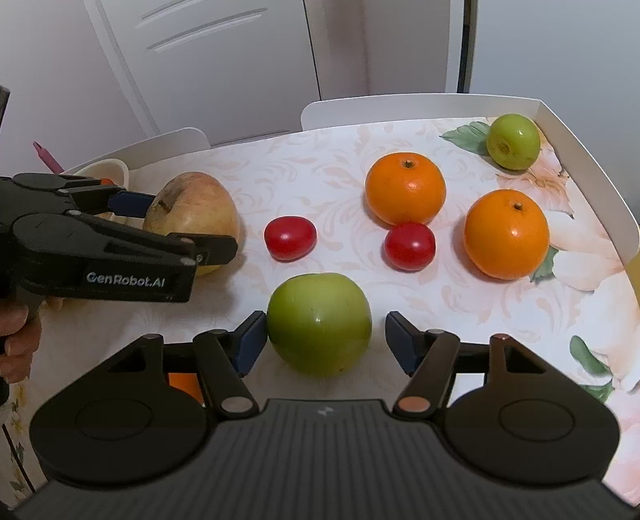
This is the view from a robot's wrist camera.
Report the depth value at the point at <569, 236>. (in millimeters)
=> 186
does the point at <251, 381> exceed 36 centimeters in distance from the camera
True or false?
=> false
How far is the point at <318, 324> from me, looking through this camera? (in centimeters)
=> 12.1
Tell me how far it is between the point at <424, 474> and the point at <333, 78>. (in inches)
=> 48.7
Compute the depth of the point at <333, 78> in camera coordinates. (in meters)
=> 1.027
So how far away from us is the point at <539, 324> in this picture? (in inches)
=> 6.2
